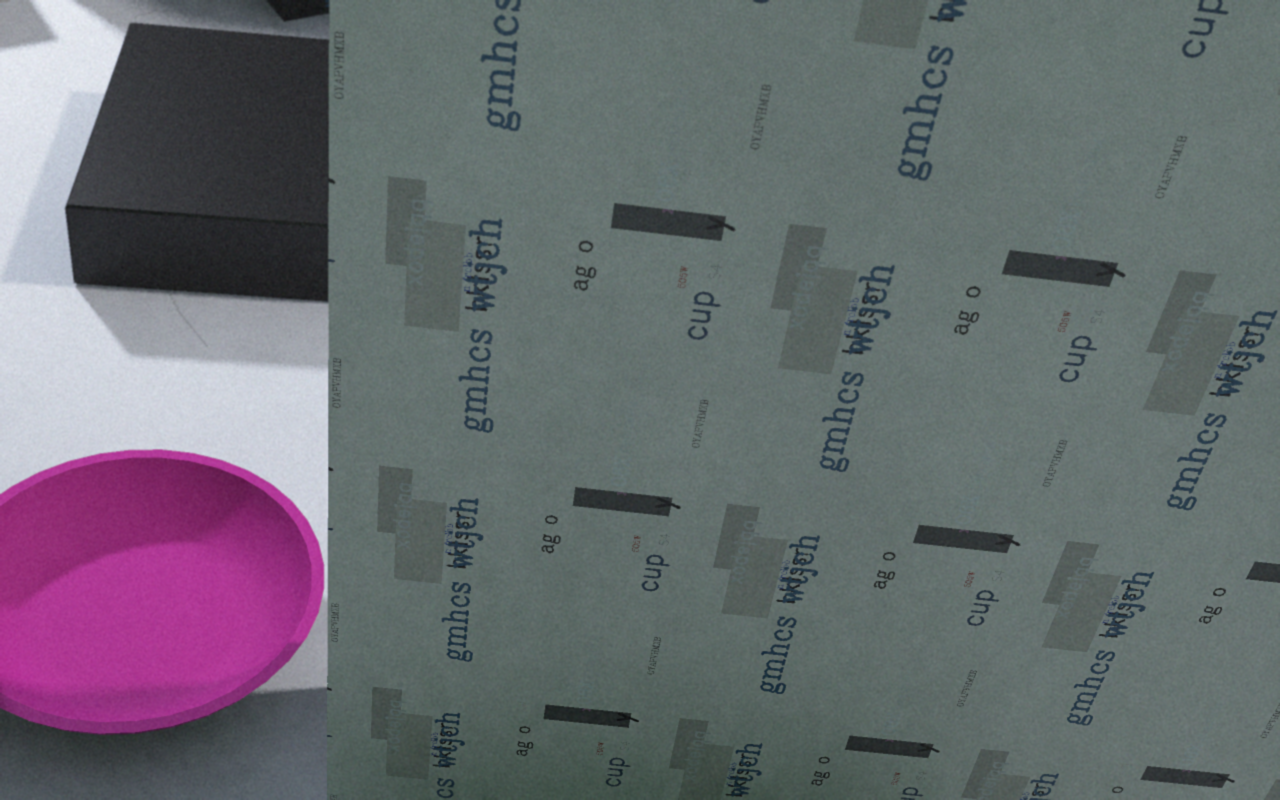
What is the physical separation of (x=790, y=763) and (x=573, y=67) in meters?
0.159

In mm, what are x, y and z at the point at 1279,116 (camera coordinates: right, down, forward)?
(87, -39, 238)

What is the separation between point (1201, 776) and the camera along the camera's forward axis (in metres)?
0.337

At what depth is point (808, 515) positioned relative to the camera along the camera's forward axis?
11.53 inches

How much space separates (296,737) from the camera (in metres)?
0.397

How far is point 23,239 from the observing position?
51.6 cm

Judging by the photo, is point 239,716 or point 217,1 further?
point 217,1

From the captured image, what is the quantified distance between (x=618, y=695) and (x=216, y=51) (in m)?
0.308

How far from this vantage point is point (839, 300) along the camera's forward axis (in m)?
0.262

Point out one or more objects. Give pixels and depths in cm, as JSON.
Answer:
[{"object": "bowl", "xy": [148, 590], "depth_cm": 41.8}]

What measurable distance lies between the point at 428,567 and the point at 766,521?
0.060 m

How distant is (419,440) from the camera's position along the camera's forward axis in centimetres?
28.4

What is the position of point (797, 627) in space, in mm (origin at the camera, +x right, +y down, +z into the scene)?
(28, 41, 312)

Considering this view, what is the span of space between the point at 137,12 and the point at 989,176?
44.7 cm

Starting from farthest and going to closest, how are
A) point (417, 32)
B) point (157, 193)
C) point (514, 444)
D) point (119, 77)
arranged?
point (119, 77) > point (157, 193) > point (514, 444) > point (417, 32)

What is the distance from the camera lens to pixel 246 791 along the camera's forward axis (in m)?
0.385

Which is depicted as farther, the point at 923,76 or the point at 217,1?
the point at 217,1

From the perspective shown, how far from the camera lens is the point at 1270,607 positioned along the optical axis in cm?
30.4
